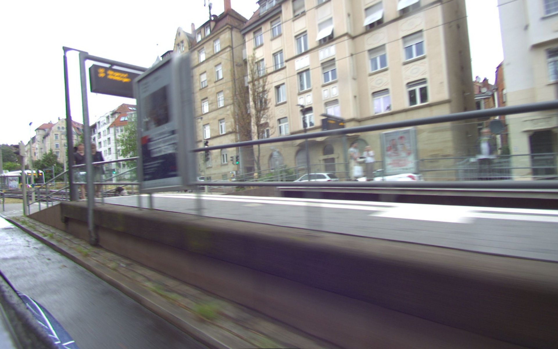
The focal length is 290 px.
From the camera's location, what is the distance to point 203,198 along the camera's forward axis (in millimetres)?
5598

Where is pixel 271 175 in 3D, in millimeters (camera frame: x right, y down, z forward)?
(-36, 19, 2871)

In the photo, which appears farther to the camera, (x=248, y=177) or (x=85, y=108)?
(x=85, y=108)

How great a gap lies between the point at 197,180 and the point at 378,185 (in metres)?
8.54

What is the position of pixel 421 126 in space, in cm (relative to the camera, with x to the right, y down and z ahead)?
(1026, -317, 2023)

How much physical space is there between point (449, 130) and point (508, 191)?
12.4 meters

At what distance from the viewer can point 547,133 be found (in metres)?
19.8

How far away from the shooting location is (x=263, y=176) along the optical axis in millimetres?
2943

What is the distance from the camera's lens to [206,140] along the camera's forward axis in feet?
11.7

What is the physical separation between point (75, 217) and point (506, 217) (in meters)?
8.17

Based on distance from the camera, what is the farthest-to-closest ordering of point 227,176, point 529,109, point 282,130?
point 529,109 → point 227,176 → point 282,130

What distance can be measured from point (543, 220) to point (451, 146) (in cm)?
1932

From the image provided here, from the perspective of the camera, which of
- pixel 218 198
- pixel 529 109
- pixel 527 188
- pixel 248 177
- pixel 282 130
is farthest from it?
pixel 529 109

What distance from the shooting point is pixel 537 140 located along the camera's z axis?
66.0 ft

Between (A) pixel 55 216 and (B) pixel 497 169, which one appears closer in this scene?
(B) pixel 497 169

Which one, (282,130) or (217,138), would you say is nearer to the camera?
(282,130)

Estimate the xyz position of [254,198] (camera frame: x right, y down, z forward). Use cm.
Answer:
(-35, 41, 500)

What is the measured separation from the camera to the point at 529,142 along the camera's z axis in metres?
16.5

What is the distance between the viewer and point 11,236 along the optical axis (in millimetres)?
7640

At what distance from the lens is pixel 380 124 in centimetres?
2229

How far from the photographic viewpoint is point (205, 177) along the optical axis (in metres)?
3.56

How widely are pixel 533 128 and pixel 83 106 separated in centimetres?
2134

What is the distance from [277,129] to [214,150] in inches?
38.6
